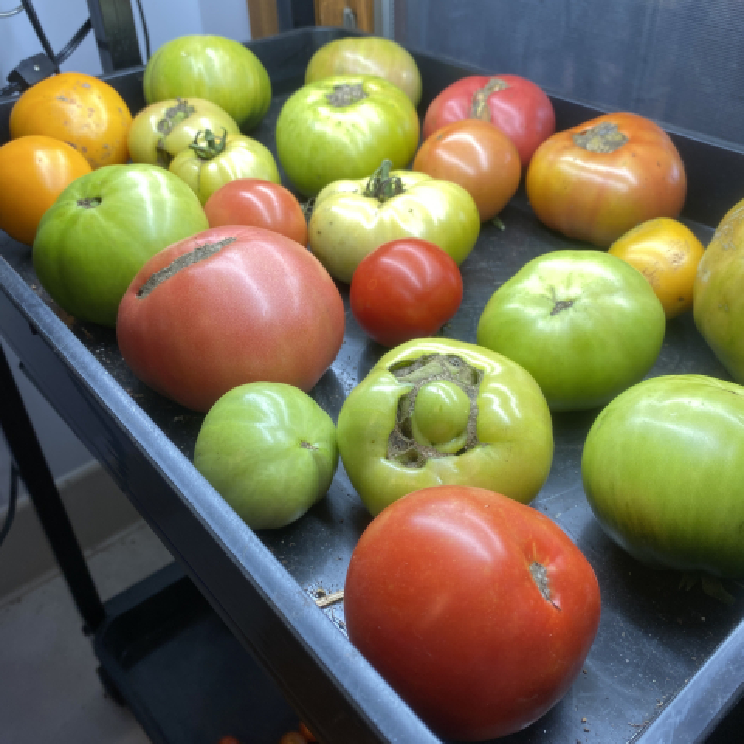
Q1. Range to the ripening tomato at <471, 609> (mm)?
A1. 351mm.

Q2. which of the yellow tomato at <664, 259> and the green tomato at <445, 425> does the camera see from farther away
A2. The yellow tomato.

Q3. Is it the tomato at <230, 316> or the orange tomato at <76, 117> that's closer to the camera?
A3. The tomato.

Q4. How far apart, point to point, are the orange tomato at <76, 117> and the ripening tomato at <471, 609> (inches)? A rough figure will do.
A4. 18in.

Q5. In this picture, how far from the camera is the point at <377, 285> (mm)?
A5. 514mm.

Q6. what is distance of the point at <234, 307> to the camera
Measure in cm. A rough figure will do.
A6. 47cm.

